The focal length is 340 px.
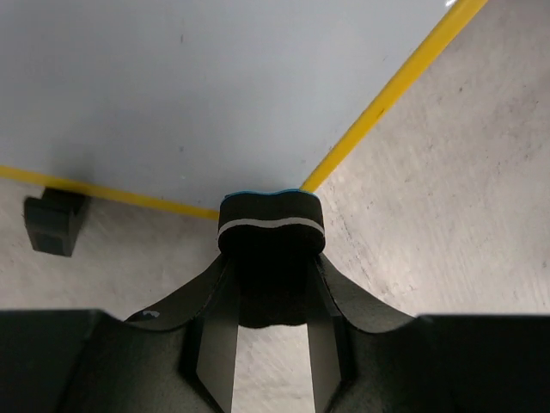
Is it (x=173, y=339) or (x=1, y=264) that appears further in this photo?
(x=1, y=264)

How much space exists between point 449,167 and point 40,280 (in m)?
0.20

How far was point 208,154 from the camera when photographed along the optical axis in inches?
5.25

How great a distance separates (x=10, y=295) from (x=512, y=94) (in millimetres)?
248

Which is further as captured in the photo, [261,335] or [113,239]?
[261,335]

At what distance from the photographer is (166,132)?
4.97 inches

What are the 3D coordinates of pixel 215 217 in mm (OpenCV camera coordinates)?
(-27, 2, 148)

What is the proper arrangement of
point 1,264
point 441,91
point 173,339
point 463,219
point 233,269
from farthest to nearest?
point 463,219 > point 441,91 > point 1,264 > point 233,269 > point 173,339

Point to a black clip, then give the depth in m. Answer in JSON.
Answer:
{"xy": [53, 222], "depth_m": 0.114}

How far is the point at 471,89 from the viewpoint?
15.9 centimetres

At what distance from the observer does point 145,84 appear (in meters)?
0.12

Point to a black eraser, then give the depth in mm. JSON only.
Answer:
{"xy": [271, 225], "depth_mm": 120}

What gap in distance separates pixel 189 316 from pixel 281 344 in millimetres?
121

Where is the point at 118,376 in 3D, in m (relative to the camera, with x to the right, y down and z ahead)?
(-0.019, 0.019, 0.039)

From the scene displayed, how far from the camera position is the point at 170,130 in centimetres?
12.6

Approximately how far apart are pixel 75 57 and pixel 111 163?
0.04 meters

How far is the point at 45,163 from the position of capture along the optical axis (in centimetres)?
12.2

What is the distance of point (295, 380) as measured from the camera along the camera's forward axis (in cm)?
19.2

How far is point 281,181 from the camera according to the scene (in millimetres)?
146
